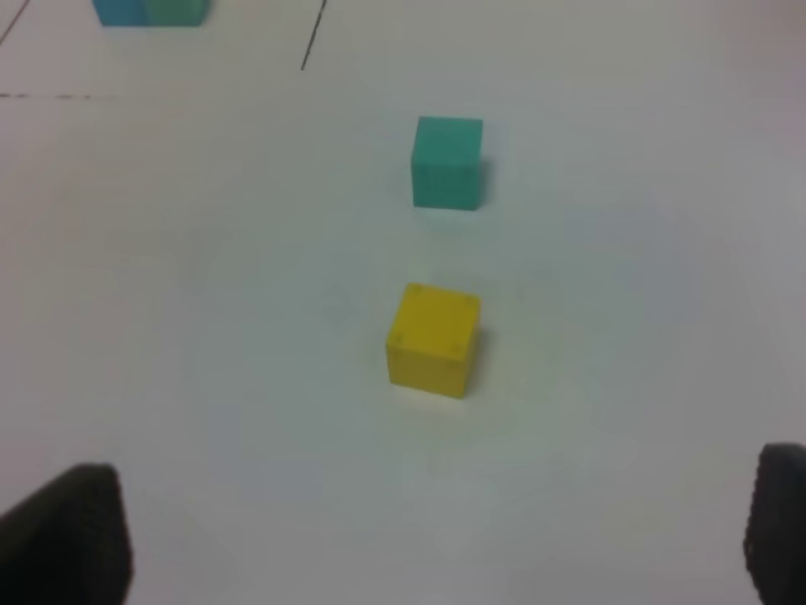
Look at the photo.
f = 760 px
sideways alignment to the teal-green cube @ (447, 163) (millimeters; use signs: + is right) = 25
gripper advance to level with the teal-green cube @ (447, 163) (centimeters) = 36
